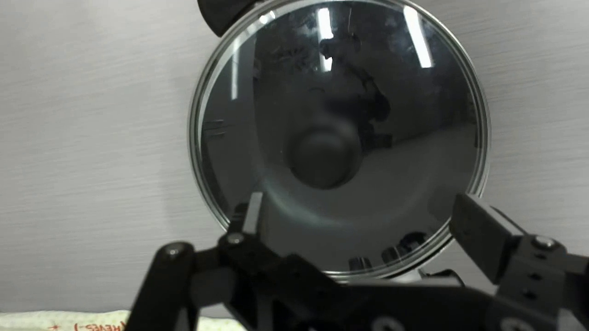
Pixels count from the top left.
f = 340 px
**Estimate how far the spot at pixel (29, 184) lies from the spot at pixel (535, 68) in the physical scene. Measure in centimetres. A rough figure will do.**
66 centimetres

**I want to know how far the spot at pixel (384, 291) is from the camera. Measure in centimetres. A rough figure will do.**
9 centimetres

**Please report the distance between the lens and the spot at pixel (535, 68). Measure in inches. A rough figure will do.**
13 inches

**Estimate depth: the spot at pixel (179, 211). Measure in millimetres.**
451 millimetres

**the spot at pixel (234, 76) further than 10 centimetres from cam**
yes

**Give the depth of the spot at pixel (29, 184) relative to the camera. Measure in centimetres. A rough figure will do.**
50 centimetres

